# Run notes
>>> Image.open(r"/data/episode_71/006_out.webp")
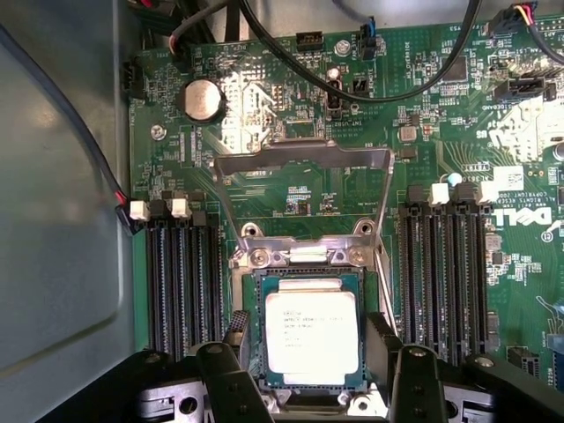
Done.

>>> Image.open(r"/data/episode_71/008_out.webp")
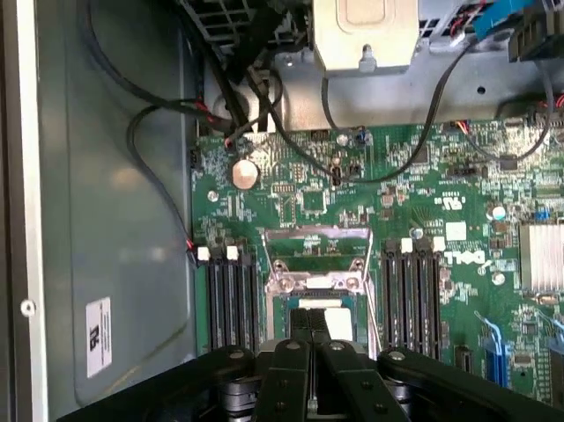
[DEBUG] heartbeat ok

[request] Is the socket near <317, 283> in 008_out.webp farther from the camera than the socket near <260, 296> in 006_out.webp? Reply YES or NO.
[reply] YES
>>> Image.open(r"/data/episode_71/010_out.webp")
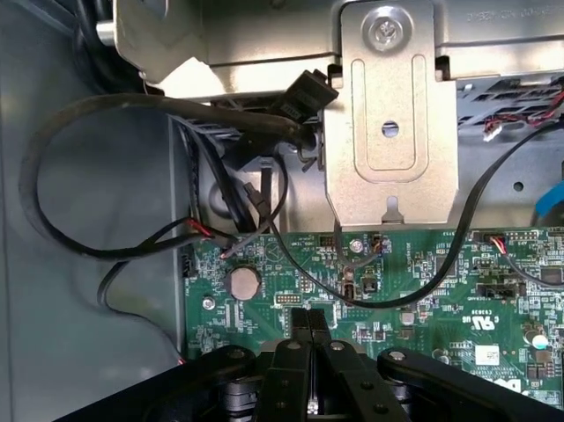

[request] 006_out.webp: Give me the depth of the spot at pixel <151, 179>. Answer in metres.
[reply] 0.180 meters
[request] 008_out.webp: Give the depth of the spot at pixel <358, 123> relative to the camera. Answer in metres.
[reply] 0.258 meters
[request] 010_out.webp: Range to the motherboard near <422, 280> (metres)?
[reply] 0.209 meters
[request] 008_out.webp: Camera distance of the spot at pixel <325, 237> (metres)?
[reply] 0.247 meters
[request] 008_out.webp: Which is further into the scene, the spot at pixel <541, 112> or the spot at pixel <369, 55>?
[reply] the spot at pixel <541, 112>
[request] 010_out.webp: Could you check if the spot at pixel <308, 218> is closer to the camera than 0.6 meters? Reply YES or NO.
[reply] YES
